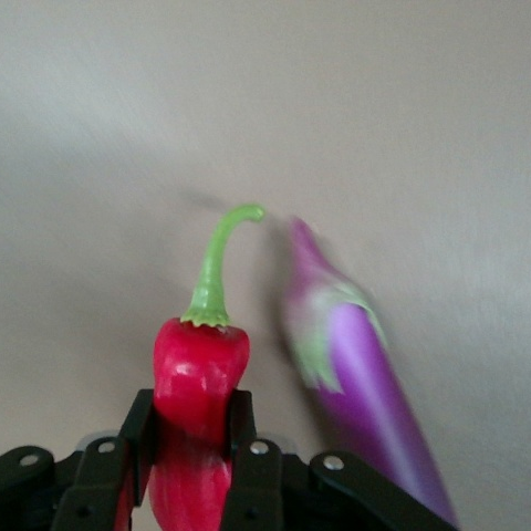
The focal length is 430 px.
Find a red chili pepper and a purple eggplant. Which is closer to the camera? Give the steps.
Red chili pepper: at (200, 353), depth ~ 14.0 cm
Purple eggplant: at (335, 337), depth ~ 19.3 cm
Compare the depths: 14.0 < 19.3
Closer to the camera: red chili pepper
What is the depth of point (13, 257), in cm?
22.5
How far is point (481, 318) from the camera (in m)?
0.196
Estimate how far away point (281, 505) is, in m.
0.089
